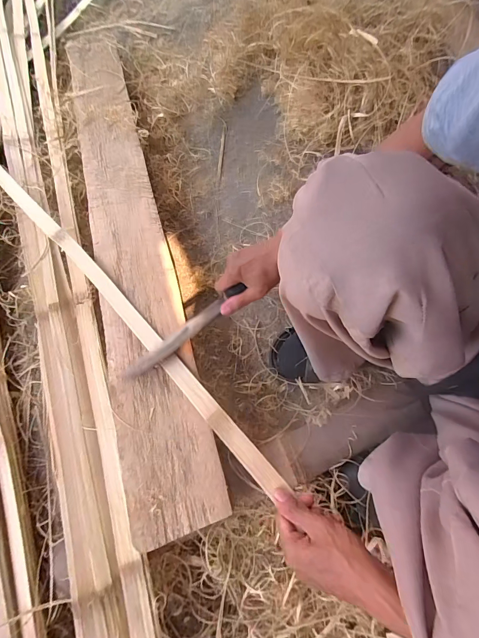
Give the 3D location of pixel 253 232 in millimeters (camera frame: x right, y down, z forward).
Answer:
(30, -183, 688)

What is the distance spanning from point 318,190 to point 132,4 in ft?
4.408

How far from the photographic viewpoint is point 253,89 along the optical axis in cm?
82.6

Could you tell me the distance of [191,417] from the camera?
0.482m

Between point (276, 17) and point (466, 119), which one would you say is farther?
point (276, 17)

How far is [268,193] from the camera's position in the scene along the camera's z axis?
708 millimetres

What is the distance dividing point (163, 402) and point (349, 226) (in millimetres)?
390

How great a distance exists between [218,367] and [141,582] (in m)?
0.299

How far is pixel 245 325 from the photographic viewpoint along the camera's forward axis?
63.4 cm

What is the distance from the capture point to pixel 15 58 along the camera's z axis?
80.0 cm

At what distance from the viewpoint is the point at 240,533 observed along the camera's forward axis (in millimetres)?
506

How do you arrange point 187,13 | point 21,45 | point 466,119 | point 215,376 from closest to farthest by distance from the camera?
point 466,119 < point 215,376 < point 21,45 < point 187,13

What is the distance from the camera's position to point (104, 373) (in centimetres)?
54.6

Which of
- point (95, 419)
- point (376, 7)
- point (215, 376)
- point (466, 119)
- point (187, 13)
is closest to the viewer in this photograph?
point (466, 119)

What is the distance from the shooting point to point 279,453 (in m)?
0.512

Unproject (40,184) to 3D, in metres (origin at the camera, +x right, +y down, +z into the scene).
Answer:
(-0.396, -0.271, 0.657)

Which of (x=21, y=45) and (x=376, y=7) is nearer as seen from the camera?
(x=376, y=7)

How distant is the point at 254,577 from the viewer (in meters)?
0.476

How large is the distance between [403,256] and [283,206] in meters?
0.592

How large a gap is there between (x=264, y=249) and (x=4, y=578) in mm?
561

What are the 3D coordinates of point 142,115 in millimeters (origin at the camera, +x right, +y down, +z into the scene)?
(-229, -483, 760)

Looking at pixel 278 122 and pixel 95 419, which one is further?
pixel 278 122

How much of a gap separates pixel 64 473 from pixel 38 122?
720 mm
